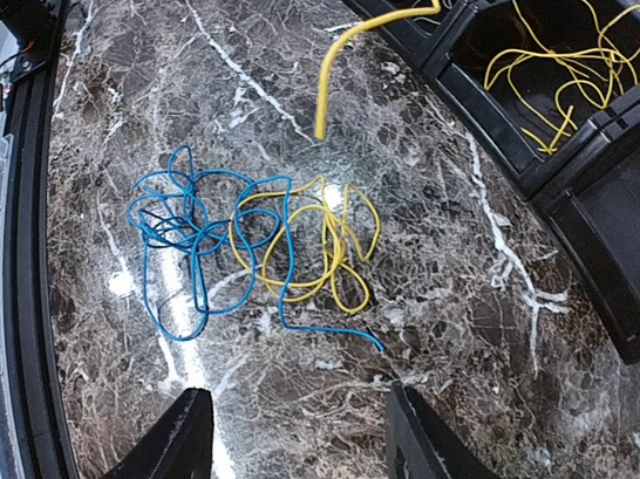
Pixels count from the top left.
whats the distance gripper tips -> the black three-compartment tray at (625, 216)
A rough figure will do.
Approx. 27 cm.

